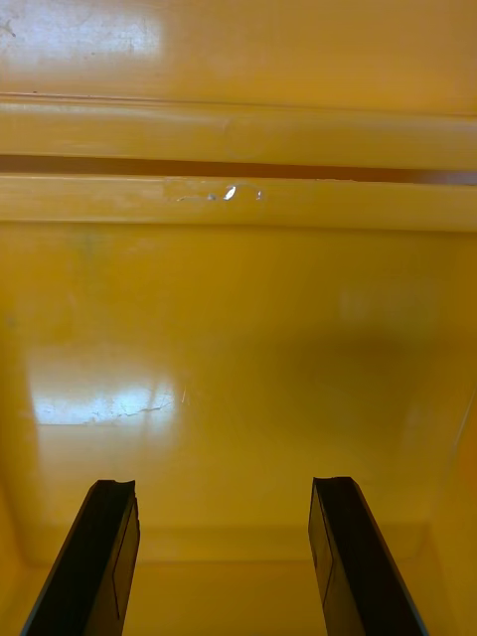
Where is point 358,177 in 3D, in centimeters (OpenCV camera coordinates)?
(4.0, -4.1, 12.1)

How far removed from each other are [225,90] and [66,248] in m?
0.105

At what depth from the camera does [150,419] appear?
0.236 m

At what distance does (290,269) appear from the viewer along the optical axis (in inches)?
7.89

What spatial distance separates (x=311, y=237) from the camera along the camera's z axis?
0.194 metres

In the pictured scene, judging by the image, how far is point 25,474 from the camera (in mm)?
251

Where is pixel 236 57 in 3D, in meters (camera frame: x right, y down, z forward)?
(0.003, -0.105, 0.162)

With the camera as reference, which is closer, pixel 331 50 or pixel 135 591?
pixel 331 50

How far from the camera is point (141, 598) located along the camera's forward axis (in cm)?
27.3

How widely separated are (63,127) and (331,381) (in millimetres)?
185

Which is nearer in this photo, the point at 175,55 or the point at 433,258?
the point at 175,55

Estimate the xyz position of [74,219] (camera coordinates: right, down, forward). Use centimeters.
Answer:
(-5.0, -2.9, 12.6)

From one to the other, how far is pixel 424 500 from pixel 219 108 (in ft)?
0.935

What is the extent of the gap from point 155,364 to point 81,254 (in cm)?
7.1

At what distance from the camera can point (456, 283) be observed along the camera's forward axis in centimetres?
20.6

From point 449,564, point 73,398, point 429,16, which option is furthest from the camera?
point 449,564

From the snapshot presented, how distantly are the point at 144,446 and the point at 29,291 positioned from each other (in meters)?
0.116

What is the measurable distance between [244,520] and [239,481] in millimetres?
38

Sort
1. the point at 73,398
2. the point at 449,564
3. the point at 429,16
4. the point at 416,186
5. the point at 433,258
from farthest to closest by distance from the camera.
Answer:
the point at 449,564 → the point at 73,398 → the point at 433,258 → the point at 429,16 → the point at 416,186

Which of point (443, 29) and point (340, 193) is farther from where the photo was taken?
point (443, 29)

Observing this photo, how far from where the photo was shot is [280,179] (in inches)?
4.73

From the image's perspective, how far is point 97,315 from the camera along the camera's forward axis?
0.682 ft

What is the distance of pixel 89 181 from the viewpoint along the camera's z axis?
11.9 cm
